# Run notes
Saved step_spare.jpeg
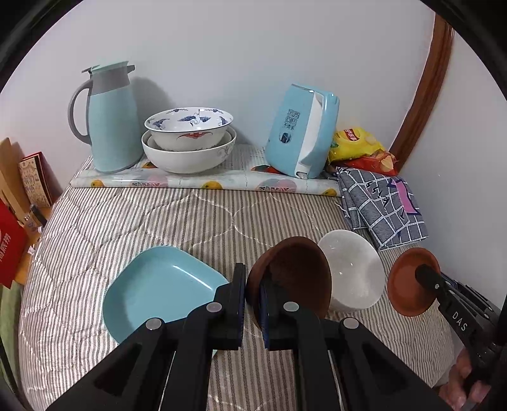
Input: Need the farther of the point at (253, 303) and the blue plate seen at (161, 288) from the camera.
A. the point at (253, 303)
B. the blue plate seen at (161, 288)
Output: B
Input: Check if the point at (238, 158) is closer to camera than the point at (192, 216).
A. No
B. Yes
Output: A
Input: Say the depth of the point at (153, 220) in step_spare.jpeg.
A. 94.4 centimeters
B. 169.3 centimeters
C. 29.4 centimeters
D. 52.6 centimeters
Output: C
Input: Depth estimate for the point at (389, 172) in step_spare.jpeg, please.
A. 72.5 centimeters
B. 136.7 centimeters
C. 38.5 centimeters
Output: C
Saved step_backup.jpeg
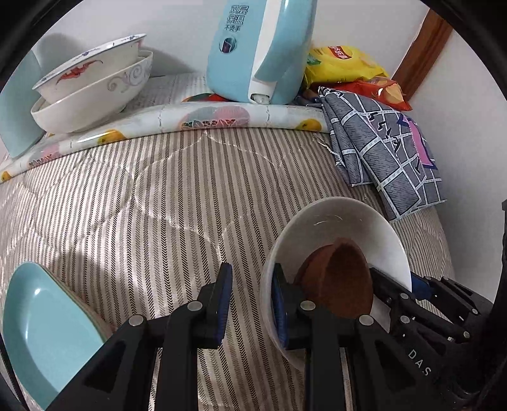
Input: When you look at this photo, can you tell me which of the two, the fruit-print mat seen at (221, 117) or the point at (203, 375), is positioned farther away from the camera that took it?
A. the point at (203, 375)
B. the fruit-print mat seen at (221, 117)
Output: B
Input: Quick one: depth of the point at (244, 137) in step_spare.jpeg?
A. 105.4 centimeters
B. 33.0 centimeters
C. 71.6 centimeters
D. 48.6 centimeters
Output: D
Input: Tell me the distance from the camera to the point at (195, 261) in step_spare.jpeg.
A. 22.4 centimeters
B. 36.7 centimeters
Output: A
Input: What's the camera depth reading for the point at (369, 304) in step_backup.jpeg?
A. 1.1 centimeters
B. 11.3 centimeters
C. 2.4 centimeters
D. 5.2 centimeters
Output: B
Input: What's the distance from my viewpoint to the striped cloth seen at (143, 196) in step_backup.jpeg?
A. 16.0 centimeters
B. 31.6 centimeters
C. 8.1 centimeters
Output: A
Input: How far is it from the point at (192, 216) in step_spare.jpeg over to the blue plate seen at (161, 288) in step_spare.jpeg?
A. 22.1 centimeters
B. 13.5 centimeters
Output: B
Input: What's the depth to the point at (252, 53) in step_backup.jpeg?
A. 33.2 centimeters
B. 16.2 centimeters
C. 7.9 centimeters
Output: B
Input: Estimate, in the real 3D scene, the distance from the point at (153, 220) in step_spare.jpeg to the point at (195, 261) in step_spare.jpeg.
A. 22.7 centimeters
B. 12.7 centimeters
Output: B
